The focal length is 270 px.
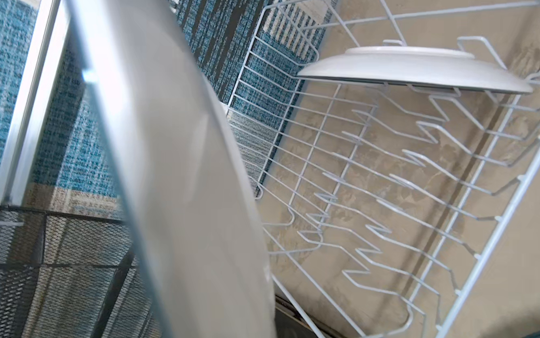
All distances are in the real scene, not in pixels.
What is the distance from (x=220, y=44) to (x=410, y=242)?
41.5 cm

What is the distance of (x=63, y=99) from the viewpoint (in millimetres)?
400

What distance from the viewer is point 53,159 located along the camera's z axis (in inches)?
16.23

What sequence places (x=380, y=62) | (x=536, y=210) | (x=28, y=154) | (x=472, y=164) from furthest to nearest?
(x=28, y=154), (x=472, y=164), (x=536, y=210), (x=380, y=62)

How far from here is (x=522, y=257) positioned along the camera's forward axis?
0.759ft

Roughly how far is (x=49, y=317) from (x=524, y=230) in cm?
69.0

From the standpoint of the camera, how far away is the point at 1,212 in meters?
0.35

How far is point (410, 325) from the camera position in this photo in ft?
0.92

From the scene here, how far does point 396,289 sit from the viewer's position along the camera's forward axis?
30.5 cm

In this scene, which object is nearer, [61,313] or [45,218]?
[45,218]

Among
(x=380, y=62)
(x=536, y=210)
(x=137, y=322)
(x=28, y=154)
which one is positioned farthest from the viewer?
(x=137, y=322)

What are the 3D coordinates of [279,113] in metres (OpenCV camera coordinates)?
(0.018, -0.105, 0.568)

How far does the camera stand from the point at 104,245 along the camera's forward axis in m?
0.48

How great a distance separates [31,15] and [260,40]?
324 mm

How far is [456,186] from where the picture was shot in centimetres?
28.8

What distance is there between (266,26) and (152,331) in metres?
0.61

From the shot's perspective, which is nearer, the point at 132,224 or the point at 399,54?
the point at 132,224

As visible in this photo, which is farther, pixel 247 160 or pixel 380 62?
pixel 247 160

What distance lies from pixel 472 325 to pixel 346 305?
142mm

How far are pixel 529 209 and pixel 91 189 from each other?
0.57 m

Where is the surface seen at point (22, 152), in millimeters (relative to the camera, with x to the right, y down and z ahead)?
(-318, -18, 354)

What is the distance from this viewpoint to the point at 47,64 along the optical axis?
13.51 inches

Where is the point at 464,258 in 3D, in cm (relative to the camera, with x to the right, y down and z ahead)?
(19.5, 8.5, 26.3)
